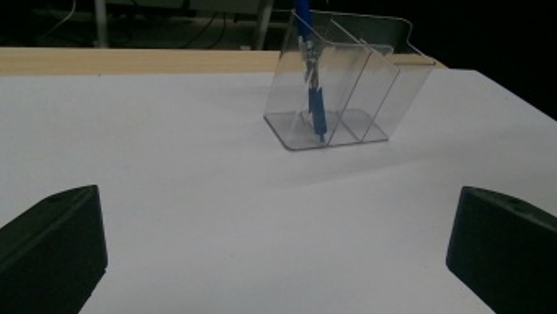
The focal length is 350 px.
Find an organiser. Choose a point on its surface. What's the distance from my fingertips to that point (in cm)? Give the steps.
Where the fingertips would meet: pixel (285, 215), depth ≈ 11.2 cm
Organiser: pixel (374, 69), depth ≈ 28.8 cm
Ahead = object depth − fingertip depth = 28.8 − 11.2 = 17.6 cm
Right of the fingertips ≈ 9.0 cm
Down from the fingertips ≈ -10.8 cm
Straight-line distance = √(ahead² + right² + down²) = √(17.6² + 9.0² + (-10.8)²) = 22.5 cm
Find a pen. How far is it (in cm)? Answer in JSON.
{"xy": [304, 22], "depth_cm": 28.0}
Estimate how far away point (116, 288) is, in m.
0.197
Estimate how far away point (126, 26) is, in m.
1.857
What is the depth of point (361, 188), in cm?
30.6
